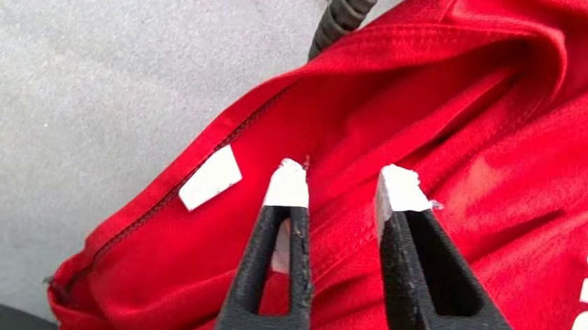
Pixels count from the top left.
Please report how much more distance separates the camera from point (x=27, y=71) than from point (x=359, y=105). Give it in mm. Answer in JSON.
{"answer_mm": 395}

Please report how much more distance separates the camera from point (x=104, y=73) than from the small white label at (x=211, y=178). Give it in mm. Answer in JSON.
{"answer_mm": 368}

Please report how much more distance separates the camera from point (x=36, y=119) than from point (x=574, y=214). Give it in mm. Answer in JSON.
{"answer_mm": 402}

Please report how much more distance separates the camera from point (x=17, y=63) than from point (x=511, y=206). Give it in mm. Answer in JSON.
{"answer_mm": 409}

What is the true 3D distance from point (x=359, y=105) to the small white label at (x=211, y=178) (mm)? Answer in JSON.
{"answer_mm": 64}

what is distance between point (x=104, y=73) and point (x=36, y=119)
Give it in mm. Answer in JSON.
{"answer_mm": 101}

Estimate, in the real 3D scene, the distance from point (x=574, y=214) to point (x=511, y=206). Give it in mm. Answer in JSON.
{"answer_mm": 24}

